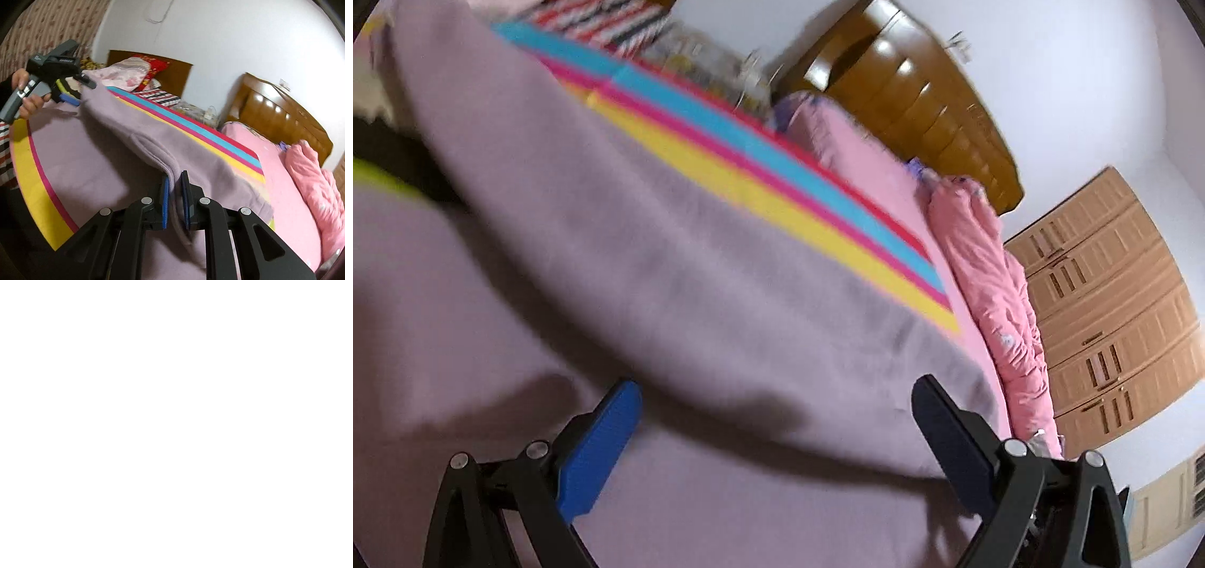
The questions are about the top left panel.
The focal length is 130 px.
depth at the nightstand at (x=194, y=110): 1422 mm
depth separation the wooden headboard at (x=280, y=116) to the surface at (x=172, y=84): 484 mm
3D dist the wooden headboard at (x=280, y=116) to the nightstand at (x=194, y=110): 1024 mm
